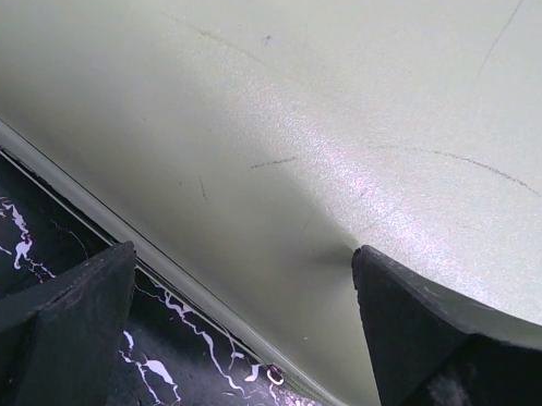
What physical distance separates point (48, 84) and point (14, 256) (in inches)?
8.57

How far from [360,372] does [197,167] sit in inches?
4.18

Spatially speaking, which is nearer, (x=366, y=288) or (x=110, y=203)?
(x=366, y=288)

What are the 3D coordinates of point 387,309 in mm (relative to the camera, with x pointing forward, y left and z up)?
(116, -31, -29)

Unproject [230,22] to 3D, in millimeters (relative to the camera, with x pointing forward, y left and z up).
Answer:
(148, 14, 64)

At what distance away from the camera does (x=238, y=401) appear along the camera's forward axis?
1.130 feet

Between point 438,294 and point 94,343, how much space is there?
87 millimetres

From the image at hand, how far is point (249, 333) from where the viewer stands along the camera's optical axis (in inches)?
7.14

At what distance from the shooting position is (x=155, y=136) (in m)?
0.145

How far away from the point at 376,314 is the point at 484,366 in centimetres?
5.6

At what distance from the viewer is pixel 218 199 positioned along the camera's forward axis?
15.2 centimetres

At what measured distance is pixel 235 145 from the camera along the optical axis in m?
0.149

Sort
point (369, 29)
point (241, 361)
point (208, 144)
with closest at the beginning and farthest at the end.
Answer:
point (208, 144), point (369, 29), point (241, 361)

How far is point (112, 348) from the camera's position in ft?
0.411

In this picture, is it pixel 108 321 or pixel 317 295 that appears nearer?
pixel 108 321

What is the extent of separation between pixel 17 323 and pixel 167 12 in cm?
11.0

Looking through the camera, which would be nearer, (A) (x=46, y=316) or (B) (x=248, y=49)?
(A) (x=46, y=316)

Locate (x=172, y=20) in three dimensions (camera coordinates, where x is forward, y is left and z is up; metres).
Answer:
(0.142, 0.033, 0.062)

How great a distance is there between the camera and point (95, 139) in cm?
14.7

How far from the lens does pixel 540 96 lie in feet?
0.648

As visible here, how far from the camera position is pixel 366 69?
0.166 meters

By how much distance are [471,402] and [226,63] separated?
0.121 m

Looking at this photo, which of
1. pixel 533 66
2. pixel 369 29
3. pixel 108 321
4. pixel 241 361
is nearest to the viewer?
pixel 108 321
